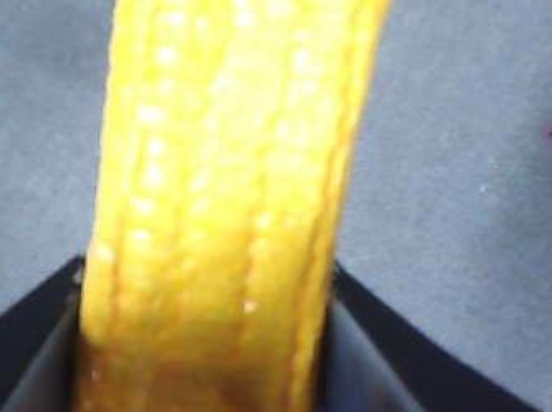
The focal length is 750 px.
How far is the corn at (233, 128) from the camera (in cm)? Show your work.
True size ≈ 3.3 cm
Endpoints: (105, 114), (354, 143)
Apparent size = sqrt((354 - 105)^2 + (143 - 114)^2) = 251 px
Distance = focal length * true size / apparent size = 750 * 3.3 / 251 = 9.9 cm
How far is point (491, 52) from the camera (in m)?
0.39
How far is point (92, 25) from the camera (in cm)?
43.7
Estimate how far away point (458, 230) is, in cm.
36.5
